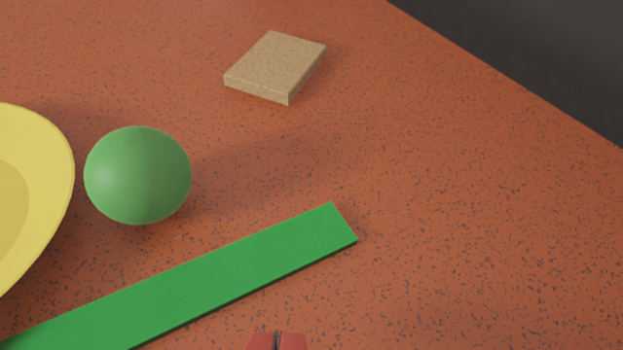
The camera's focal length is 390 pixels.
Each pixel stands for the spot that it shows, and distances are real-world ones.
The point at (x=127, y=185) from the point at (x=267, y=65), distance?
123 mm

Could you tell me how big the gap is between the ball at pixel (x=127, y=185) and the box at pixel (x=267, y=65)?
69 mm

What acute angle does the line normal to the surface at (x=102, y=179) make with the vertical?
49 deg

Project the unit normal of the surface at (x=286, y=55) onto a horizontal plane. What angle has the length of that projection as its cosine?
90 deg

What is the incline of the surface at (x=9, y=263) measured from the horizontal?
31 deg

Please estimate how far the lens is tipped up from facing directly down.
41 deg

